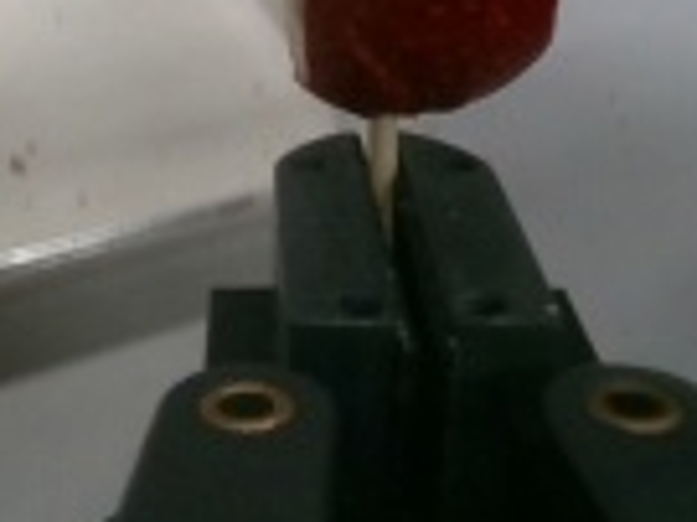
Depth of the skewer @ x=379, y=162 from the viewer? Answer: 9.8 cm
What's the depth of the spot at pixel x=405, y=255 in this frame? Answer: 9.3 cm
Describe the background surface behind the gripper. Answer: A plain, pale grey surface
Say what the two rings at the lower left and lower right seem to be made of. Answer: Brass-coloured metal
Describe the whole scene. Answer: A black two-jawed gripper holds a thin, pale stick between its fingers. A dark red, rounded object sits on the end of the stick at the top of the view. Behind them is a blurry, pale grey background with a raised, shiny edge on the left.
More than 20 cm between the camera and the spot at pixel x=405, y=338? True or false? Answer: false
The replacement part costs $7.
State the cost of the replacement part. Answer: The replacement part costs $7.
